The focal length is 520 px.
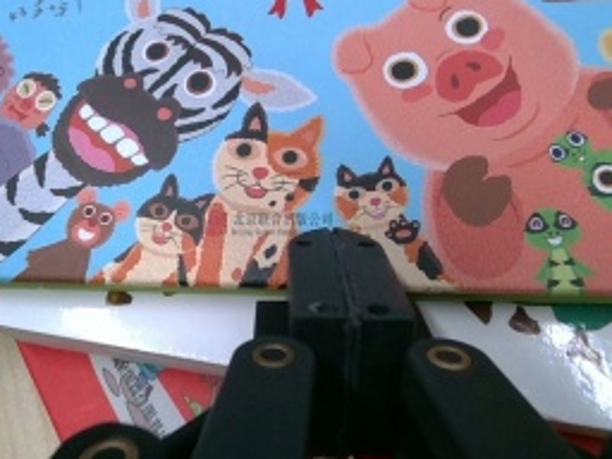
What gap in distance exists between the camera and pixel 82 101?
0.12 meters

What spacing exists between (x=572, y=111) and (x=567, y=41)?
0.02 metres

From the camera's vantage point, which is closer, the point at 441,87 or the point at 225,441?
the point at 225,441

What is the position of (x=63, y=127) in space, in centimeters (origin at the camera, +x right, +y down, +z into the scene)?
(-5.5, -2.3, 11.5)

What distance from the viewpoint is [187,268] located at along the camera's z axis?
0.315ft

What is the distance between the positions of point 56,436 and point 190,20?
0.11m

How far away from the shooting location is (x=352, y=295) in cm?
7.5

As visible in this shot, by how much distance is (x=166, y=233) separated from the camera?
99mm

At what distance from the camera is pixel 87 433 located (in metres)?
0.06

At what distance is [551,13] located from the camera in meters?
0.11

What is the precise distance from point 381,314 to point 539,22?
0.07 m

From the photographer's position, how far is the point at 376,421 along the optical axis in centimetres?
7.3

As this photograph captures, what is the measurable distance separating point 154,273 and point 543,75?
8.4cm

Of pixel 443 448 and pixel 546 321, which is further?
pixel 546 321

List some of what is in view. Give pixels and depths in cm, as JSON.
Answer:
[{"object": "white sheet", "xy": [539, 352], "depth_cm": 10.5}]

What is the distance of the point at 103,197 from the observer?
10.4 cm

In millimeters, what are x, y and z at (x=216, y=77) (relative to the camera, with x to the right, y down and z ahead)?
(-20, -34, 115)

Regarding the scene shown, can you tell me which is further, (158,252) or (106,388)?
(106,388)
